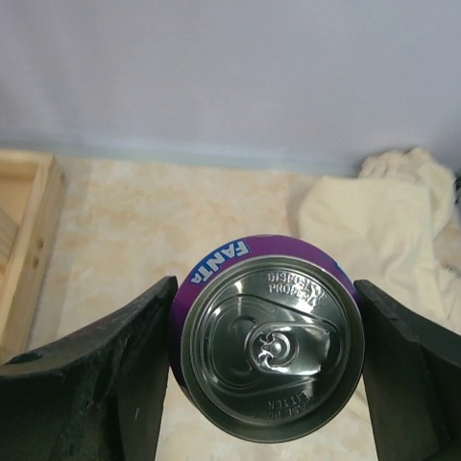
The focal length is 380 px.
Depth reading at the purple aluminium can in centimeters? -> 10.7
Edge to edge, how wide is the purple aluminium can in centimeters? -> 5.9
